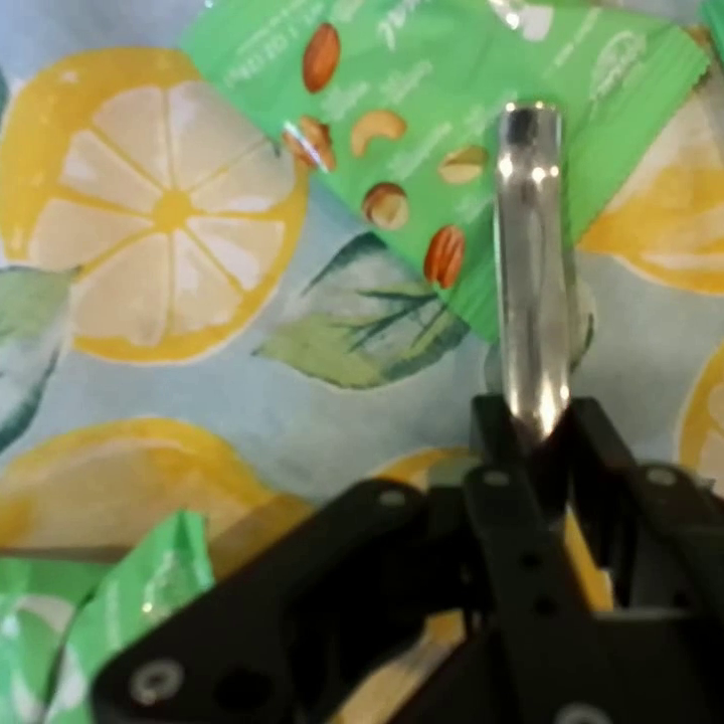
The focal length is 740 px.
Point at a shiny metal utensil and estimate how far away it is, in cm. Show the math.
Location: (536, 290)
Endpoints: (524, 105), (543, 440)
Apparent size = sqrt((543 - 524)^2 + (440 - 105)^2) = 336 px
Actual size: about 7.3 cm
Depth = focal length * actual size / apparent size = 740 * 7.3 / 336 = 16.1 cm
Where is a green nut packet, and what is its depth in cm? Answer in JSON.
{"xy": [375, 81], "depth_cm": 16.7}
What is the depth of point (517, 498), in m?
0.121
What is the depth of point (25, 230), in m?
0.177
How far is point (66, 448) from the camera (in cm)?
17.5
